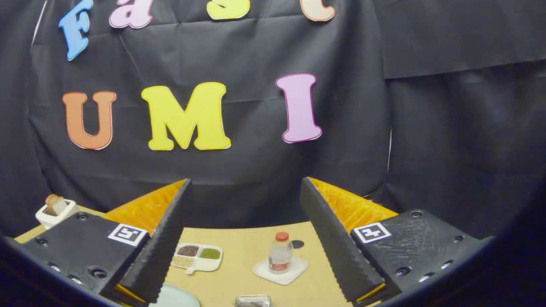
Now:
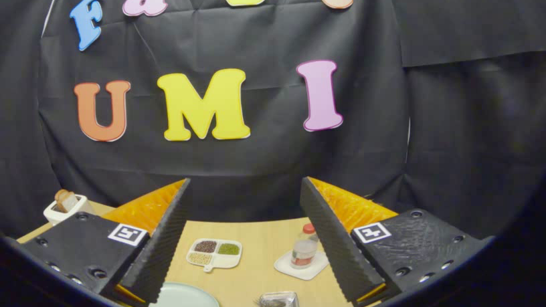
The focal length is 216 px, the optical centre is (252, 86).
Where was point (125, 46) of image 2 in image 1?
[111, 58]
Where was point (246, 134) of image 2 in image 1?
[227, 145]
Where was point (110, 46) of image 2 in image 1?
[96, 57]
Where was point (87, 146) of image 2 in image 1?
[75, 153]
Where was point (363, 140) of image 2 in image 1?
[344, 150]
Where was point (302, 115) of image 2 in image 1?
[281, 127]
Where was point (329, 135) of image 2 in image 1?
[309, 146]
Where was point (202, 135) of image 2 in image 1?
[184, 145]
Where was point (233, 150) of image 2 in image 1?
[214, 160]
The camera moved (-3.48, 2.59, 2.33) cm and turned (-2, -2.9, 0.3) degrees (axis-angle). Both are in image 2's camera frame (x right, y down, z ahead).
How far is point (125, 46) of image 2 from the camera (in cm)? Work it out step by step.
Same point in image 1: (111, 58)
Lens distortion: too large to triangulate
Depth by eye ≈ 76.1 cm
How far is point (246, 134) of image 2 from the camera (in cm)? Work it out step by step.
Same point in image 1: (227, 145)
Lens distortion: too large to triangulate
Depth by eye ≈ 77.2 cm
